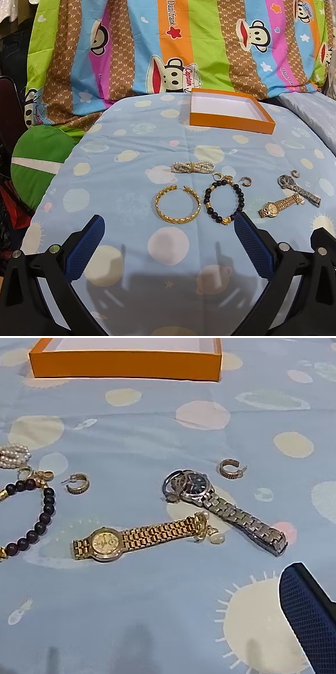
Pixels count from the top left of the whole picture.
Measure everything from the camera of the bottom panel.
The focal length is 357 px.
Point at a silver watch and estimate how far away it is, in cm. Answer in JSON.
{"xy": [222, 503], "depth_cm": 23.7}
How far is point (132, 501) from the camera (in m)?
0.246
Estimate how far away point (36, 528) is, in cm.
22.8
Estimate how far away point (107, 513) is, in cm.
23.9
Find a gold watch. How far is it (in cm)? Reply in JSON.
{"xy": [130, 541], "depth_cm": 22.1}
